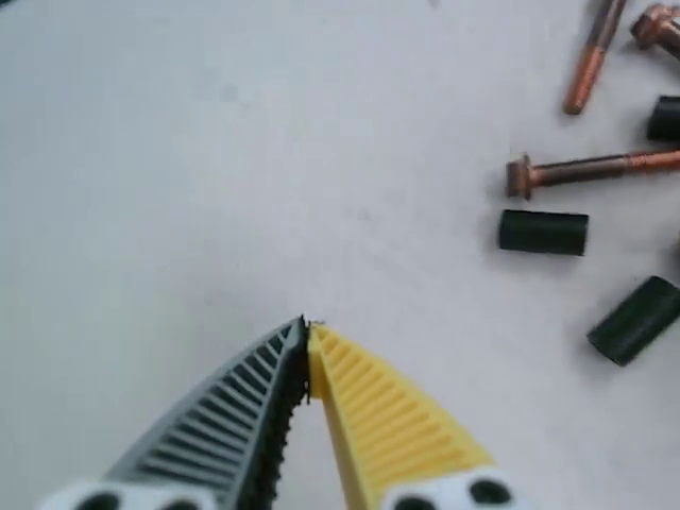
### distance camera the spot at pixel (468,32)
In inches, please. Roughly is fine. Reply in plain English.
The camera is separated from the spot at pixel (468,32) by 10 inches.

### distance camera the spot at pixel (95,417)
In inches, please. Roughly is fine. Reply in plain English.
The camera is separated from the spot at pixel (95,417) by 12 inches.

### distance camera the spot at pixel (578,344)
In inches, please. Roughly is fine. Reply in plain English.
The camera is separated from the spot at pixel (578,344) by 8 inches.

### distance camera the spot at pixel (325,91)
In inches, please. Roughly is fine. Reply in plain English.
The camera is separated from the spot at pixel (325,91) by 12 inches.

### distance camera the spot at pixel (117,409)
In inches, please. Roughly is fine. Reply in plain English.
The camera is separated from the spot at pixel (117,409) by 12 inches.

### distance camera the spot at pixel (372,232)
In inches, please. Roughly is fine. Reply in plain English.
The camera is separated from the spot at pixel (372,232) by 10 inches.

